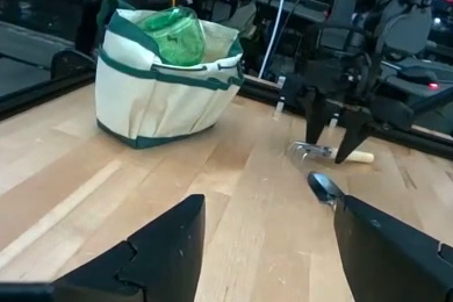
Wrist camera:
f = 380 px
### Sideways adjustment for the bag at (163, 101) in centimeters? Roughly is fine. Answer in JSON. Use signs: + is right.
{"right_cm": -10}

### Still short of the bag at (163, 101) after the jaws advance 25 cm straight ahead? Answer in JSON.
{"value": true}

